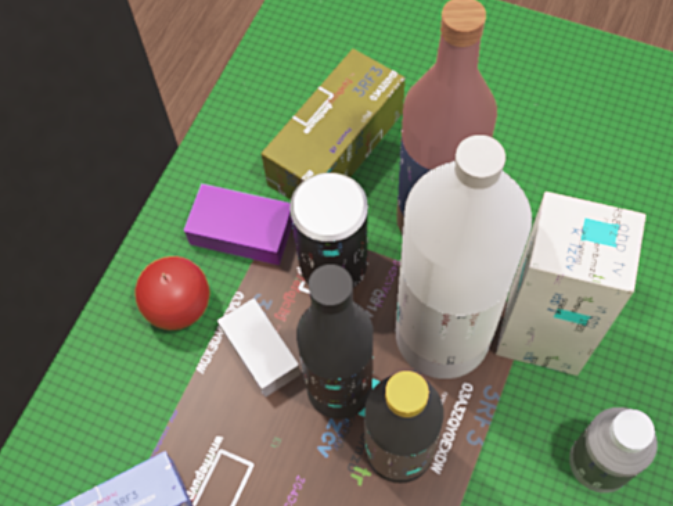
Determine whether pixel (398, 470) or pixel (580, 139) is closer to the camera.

Pixel (398, 470).

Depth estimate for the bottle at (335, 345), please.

66.5cm.

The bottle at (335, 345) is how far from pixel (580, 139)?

41.3cm.

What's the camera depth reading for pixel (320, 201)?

76.7cm.

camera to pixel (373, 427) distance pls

68.1cm.

